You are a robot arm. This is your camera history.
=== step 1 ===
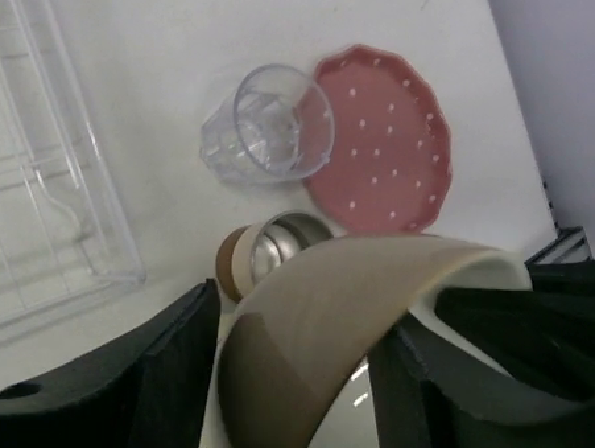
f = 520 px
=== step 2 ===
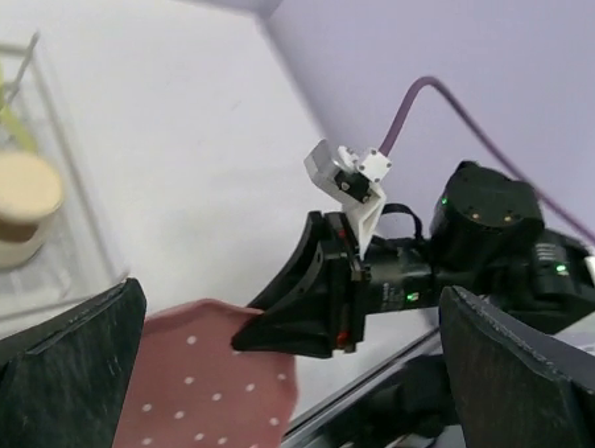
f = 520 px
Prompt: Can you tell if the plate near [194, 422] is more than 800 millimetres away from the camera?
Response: No

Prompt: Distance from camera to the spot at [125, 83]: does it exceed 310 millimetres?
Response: Yes

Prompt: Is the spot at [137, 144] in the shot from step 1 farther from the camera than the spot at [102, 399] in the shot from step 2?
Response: Yes

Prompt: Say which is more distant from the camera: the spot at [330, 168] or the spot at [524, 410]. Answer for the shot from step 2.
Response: The spot at [330, 168]

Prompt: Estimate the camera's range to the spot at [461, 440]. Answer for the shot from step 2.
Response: 785 millimetres

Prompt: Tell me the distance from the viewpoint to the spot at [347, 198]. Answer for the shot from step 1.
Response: 496 millimetres

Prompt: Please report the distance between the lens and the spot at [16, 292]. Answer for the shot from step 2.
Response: 493 millimetres

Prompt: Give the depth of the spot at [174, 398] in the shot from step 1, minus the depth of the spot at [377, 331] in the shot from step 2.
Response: -693 millimetres

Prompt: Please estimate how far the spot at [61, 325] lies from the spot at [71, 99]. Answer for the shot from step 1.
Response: 164 millimetres

